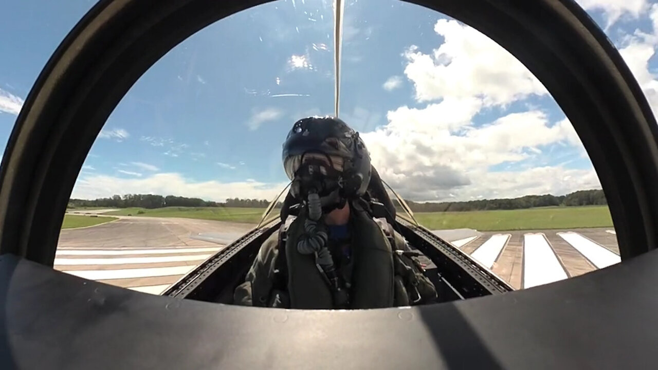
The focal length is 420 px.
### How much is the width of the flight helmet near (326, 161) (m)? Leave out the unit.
0.295

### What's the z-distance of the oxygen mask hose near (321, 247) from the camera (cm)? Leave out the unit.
136.6

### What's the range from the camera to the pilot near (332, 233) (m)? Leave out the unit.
1.523

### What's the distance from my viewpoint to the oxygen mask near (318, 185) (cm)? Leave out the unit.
135.9

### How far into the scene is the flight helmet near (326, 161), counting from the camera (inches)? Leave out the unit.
54.6

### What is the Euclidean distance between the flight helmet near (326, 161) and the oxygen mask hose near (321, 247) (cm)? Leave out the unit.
28.0

